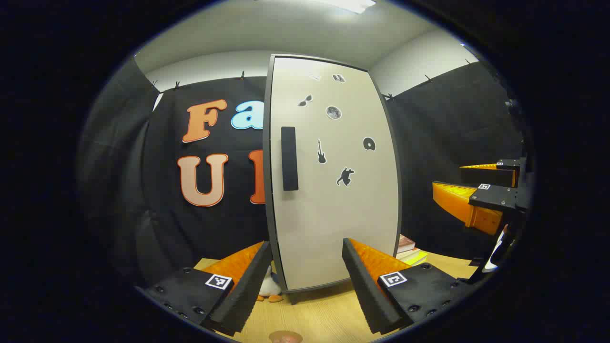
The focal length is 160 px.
What distance is the pale cabinet at (333, 190) from the camera at?
Answer: ~0.350 metres
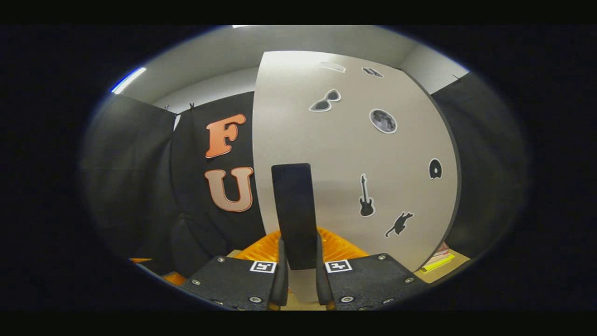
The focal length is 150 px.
What distance is the door at (354, 154) from the camera at?
Answer: ~0.164 metres
